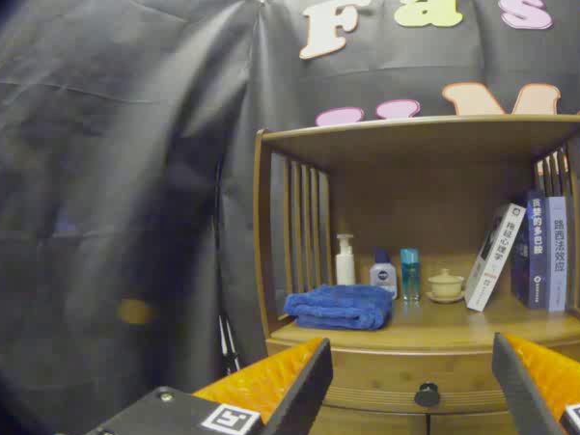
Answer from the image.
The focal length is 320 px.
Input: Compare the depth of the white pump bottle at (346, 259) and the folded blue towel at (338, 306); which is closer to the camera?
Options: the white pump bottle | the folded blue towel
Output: the folded blue towel
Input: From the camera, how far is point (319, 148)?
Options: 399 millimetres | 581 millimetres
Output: 581 millimetres
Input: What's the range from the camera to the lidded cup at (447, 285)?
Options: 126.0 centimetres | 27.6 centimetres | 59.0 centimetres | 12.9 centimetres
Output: 59.0 centimetres
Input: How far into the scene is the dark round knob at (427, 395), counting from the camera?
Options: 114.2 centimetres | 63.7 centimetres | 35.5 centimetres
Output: 35.5 centimetres
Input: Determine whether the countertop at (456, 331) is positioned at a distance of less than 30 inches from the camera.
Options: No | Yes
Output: Yes
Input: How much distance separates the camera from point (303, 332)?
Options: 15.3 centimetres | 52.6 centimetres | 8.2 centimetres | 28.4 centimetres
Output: 52.6 centimetres
